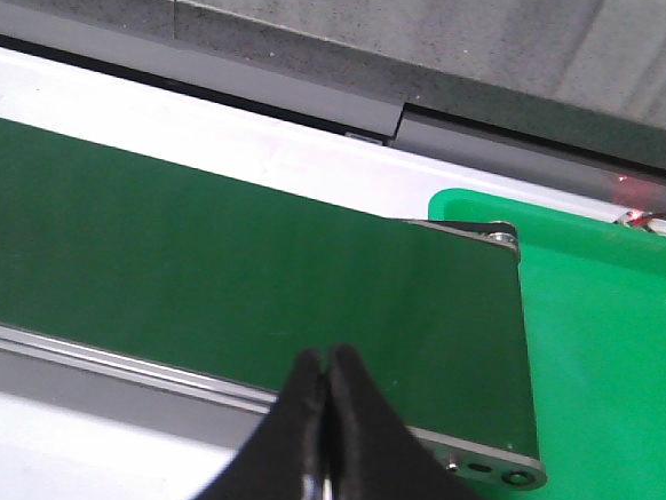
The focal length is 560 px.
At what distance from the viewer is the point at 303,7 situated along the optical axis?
0.515 metres

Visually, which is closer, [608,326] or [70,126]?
[608,326]

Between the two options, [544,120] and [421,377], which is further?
[544,120]

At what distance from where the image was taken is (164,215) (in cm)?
34.1

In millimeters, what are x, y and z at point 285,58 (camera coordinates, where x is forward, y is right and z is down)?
(500, -42, -171)

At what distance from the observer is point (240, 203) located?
36.2 centimetres

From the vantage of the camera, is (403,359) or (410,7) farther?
(410,7)

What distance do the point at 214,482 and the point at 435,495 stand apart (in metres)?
0.026

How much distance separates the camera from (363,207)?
1.596 feet

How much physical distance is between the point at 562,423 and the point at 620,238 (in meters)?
0.187

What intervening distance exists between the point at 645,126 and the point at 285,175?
314 millimetres

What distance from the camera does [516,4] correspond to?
631 mm

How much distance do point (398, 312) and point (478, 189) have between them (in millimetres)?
251

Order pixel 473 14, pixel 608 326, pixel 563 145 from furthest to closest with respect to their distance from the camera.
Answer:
pixel 473 14, pixel 563 145, pixel 608 326

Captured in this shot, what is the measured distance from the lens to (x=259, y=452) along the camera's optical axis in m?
0.076

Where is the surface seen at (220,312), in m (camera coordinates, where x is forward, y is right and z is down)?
(0.302, -0.060, 0.034)

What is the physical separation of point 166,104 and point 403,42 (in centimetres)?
22.7

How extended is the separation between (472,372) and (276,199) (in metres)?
0.162

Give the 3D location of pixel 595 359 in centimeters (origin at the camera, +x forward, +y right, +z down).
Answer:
(41.8, 19.1, 8.0)

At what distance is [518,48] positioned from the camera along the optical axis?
0.550 m

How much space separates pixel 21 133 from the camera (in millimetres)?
364

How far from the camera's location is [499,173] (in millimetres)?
566

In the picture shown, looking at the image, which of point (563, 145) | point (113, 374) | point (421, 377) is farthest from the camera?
point (563, 145)
